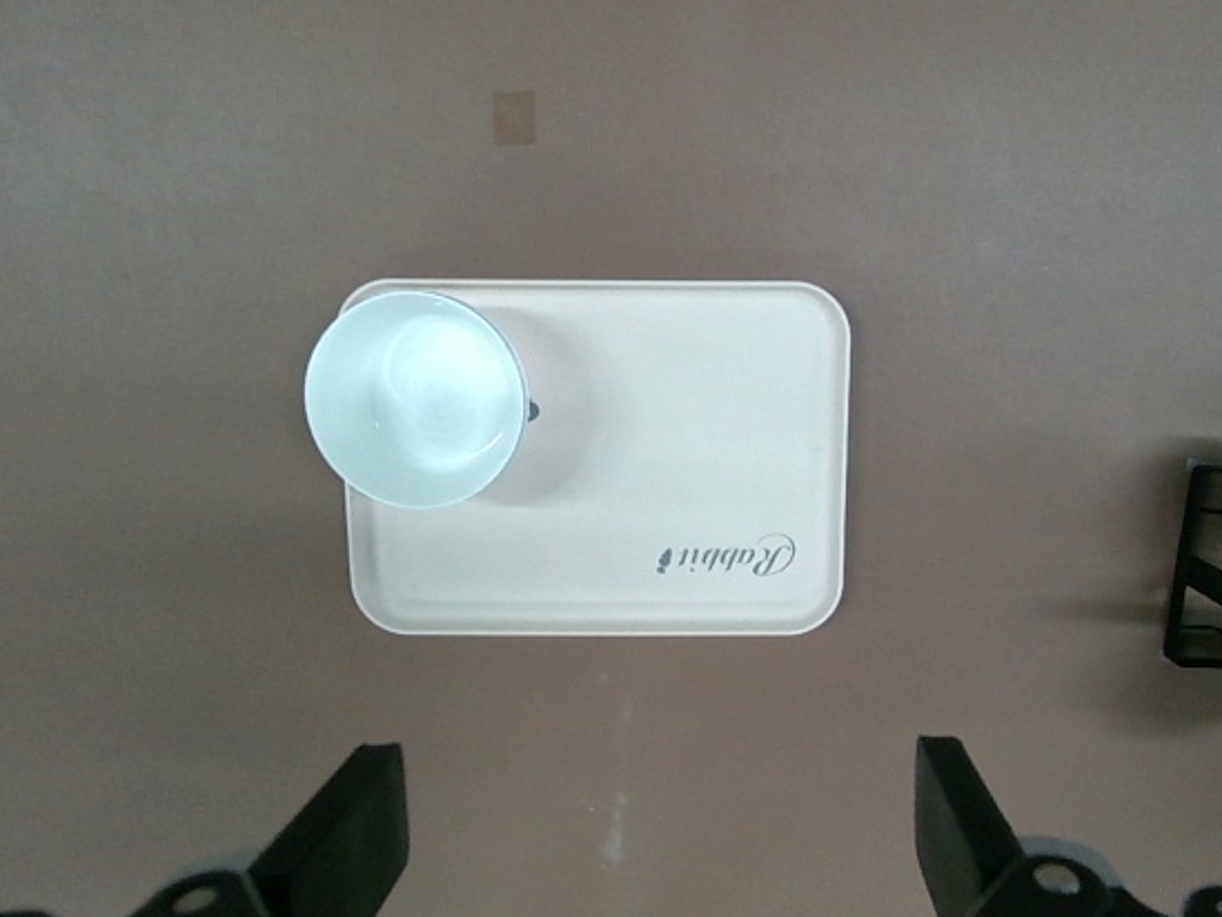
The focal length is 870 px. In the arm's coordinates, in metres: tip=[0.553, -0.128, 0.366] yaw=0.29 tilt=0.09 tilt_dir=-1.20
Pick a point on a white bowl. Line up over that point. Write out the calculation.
White bowl: pixel (417, 397)
Going straight down, the gripper lands at: (698, 425)
Gap right in the image: about -0.167 m
Gap up in the image: about 0.023 m
Image right, in the arm's axes = (cos(yaw), sin(yaw)) = (cos(0.29), sin(0.29)) = (0.958, 0.286)
Image up, in the arm's axes = (-sin(yaw), cos(yaw)) = (-0.286, 0.958)
Move = gap right * image right + gap up * image up = -0.167 * (0.958, 0.286) + 0.023 * (-0.286, 0.958) = (-0.167, -0.026) m
New position = tip + move = (0.553, -0.128) + (-0.167, -0.026) = (0.386, -0.154) m
Distance to move = sqrt((-0.167)^2 + (-0.026)^2) = 0.169 m
Already lined up (within 0.02 m)? 0.169 >= 0.02, so no
